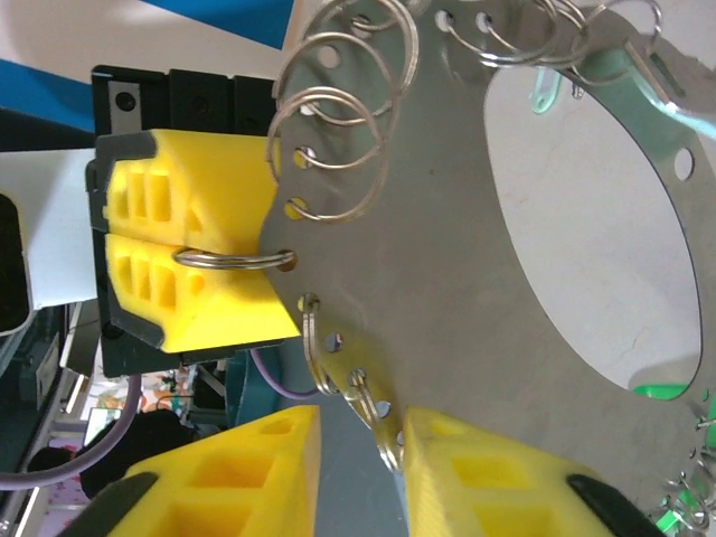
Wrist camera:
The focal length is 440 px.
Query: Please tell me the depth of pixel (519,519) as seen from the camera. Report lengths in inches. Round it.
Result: I'd say 2 in.
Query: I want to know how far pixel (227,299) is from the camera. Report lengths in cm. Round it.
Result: I'd estimate 8 cm.
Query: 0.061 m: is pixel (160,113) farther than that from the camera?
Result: yes
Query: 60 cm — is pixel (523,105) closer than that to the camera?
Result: yes
